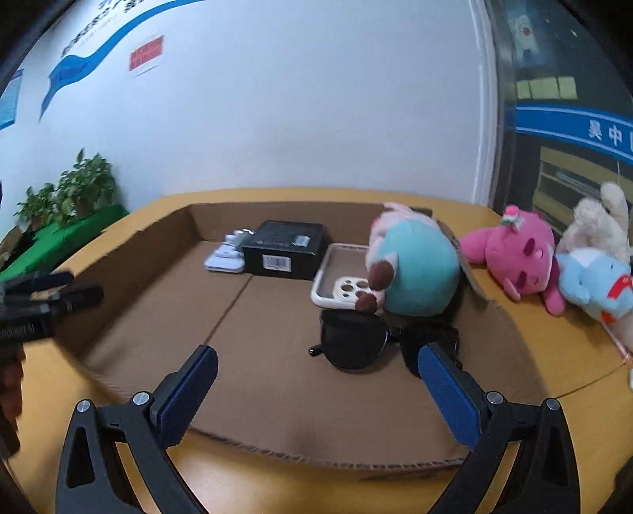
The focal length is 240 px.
In camera coordinates, the point at (175, 388) has a depth of 6.9 cm.
The straight-line distance between the point at (414, 127) and the point at (429, 292) is 71.3 cm.
Measured from the camera, the farther of the point at (329, 418) and the point at (275, 260) is the point at (275, 260).
Along the camera's viewing axis, the point at (478, 352) is 16.6 cm out.
Along the camera's viewing axis, the point at (414, 127) is 65.6 cm out.
Of the point at (429, 292) and the point at (245, 236), the more remote from the camera is the point at (245, 236).
The vector from the point at (275, 260) to the point at (329, 418) has a length of 20.4 cm.
